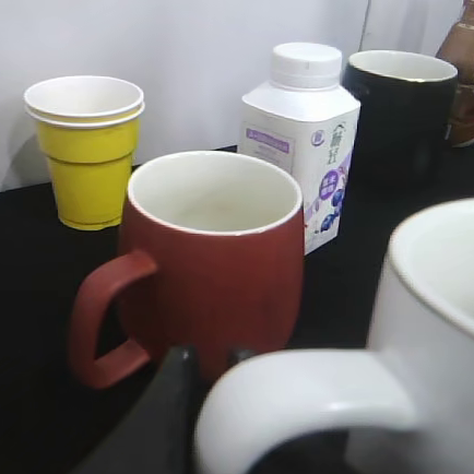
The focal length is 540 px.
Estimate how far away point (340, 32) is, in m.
0.48
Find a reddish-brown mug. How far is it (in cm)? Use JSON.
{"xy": [214, 263], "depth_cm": 20.8}
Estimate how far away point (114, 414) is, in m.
0.22
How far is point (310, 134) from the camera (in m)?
0.29
